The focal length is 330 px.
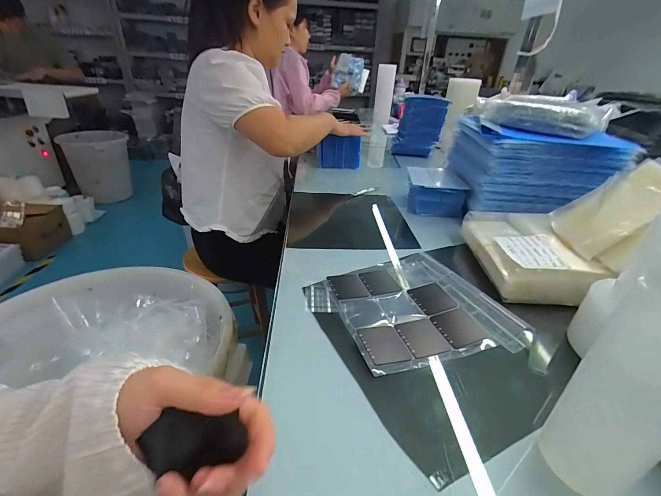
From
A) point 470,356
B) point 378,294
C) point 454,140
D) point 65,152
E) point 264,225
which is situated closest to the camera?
point 470,356

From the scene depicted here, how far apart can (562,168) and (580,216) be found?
14.6cm

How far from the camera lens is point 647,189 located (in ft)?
1.341

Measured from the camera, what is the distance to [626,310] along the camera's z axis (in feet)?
0.725

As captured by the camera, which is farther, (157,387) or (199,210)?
(199,210)

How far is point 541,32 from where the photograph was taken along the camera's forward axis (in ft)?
3.541

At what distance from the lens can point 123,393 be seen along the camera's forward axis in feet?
0.663

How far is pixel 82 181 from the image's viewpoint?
2227mm

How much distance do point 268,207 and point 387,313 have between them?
0.627 metres

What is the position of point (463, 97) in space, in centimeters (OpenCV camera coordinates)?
(48.2, -54.5, 118.6)

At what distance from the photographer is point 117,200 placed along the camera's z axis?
88.60 inches

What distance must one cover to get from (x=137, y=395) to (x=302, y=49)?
1.959 metres

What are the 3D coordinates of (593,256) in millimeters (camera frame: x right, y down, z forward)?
(365, 11, 454)

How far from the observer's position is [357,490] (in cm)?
25.7

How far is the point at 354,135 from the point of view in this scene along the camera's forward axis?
0.929 m

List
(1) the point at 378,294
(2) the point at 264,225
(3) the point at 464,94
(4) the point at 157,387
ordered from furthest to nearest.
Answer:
(3) the point at 464,94 → (2) the point at 264,225 → (1) the point at 378,294 → (4) the point at 157,387

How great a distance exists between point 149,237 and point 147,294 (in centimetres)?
141.3

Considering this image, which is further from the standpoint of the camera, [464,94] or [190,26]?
[464,94]

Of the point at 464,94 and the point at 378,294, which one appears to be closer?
the point at 378,294

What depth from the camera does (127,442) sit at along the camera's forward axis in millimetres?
203

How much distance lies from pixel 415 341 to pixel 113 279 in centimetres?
75.3

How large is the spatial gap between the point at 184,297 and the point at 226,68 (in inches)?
21.22

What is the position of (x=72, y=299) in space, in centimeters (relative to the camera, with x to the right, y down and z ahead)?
(-59.6, 11.8, 75.5)
